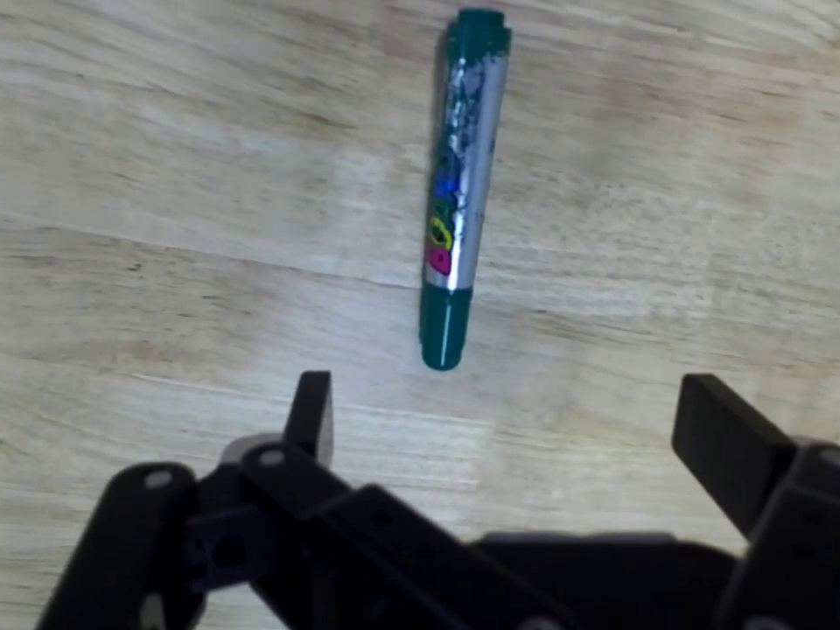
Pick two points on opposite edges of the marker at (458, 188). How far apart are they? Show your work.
Physical size ≈ 1.9 cm
Endpoints: (428, 185), (487, 192)
Size in the image = sqrt((487 - 428)^2 + (192 - 185)^2) = 59 px
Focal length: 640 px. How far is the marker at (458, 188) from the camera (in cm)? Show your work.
Distance from the camera = focal length * physical size / size in the image = 640 * 1.9 / 59 = 20.6 cm
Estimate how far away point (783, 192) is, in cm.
23.2
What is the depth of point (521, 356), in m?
0.25
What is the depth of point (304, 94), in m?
0.21
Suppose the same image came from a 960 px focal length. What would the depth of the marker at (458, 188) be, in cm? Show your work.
Distance from the camera = focal length * physical size / size in the image = 960 * 1.9 / 59 = 30.9 cm
